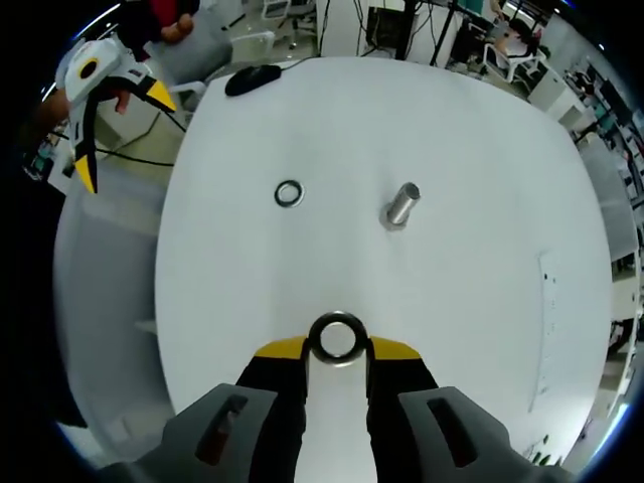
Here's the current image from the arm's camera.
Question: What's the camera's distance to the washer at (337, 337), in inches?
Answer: The depth of the washer at (337, 337) is 7.9 inches.

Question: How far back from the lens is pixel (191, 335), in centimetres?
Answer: Along the camera's viewing axis, pixel (191, 335) is 20.0 centimetres out.

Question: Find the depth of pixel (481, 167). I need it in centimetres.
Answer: The distance between the lens and pixel (481, 167) is 24.5 centimetres.

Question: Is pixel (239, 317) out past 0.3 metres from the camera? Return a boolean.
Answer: false

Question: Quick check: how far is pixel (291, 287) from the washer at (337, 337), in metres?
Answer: The vector from pixel (291, 287) to the washer at (337, 337) has a length of 0.069 metres.

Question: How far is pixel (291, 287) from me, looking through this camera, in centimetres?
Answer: Pixel (291, 287) lies at roughly 21.2 centimetres from the camera.

